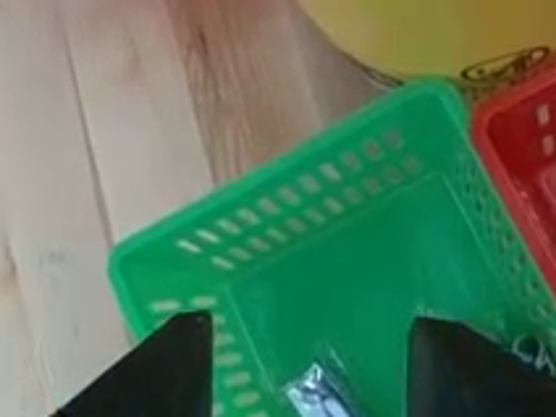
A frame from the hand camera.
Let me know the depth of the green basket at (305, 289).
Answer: About 29.1 centimetres
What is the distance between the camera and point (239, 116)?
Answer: About 30.8 centimetres
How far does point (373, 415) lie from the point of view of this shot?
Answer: About 27.9 centimetres
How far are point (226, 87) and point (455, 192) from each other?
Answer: About 9.1 centimetres
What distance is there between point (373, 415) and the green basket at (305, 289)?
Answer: About 4.7 centimetres
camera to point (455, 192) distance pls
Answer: About 27.9 centimetres
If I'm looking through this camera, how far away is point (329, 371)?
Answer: About 27.9 centimetres
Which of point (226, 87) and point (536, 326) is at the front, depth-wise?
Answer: Point (536, 326)
